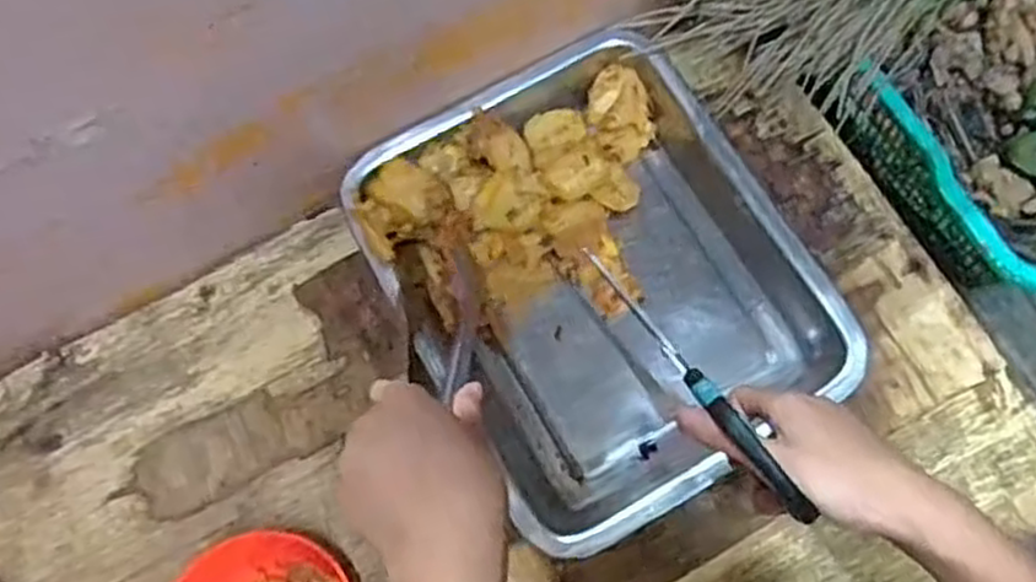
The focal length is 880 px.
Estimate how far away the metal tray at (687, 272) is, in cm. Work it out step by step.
Edge pixels: (483, 88), (708, 490)
Actual span ~ 30.4 cm
Span in the image = sqrt((708 - 483)**2 + (490 - 88)**2) = 461 px
Distance = focal length * actual span / span in the image = 880 * 30.4 / 461 = 58.0 cm
